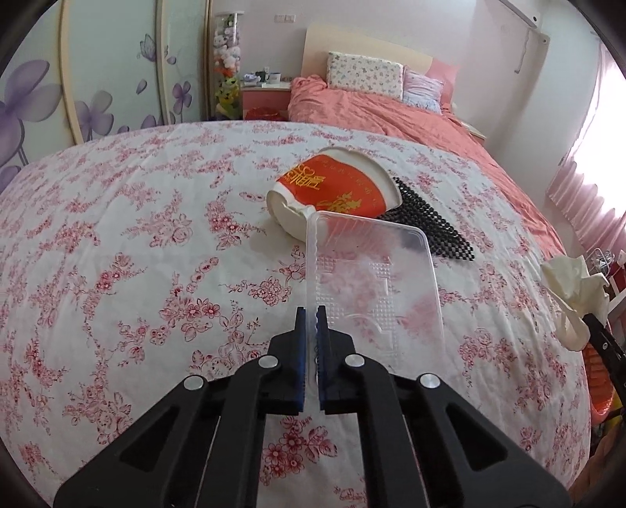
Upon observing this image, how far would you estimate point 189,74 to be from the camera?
4.286 ft

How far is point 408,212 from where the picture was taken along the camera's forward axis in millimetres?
218

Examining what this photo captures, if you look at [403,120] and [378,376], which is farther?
[403,120]

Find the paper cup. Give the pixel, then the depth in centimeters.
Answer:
[333,192], 17.1 centimeters

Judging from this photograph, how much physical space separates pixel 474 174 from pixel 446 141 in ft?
3.980

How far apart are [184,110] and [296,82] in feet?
2.978

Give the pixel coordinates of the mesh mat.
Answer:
[430, 227]

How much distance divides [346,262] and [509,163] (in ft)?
10.699

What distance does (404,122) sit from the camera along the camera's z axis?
130.3 centimetres

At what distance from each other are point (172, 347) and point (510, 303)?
0.276 metres

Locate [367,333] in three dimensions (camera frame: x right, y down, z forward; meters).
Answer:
(0.033, 0.047, 0.139)

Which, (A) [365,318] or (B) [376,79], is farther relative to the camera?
(B) [376,79]

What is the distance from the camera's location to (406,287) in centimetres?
16.1

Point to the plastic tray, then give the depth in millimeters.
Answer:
[372,274], 167 millimeters

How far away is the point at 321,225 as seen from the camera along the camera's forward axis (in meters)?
0.161

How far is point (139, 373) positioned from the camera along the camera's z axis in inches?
4.00

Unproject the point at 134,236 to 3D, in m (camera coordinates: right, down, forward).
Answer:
(-0.150, -0.016, 0.163)

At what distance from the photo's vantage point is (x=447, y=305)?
0.161 meters

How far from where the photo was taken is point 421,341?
5.38 inches

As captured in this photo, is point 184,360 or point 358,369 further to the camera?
point 184,360
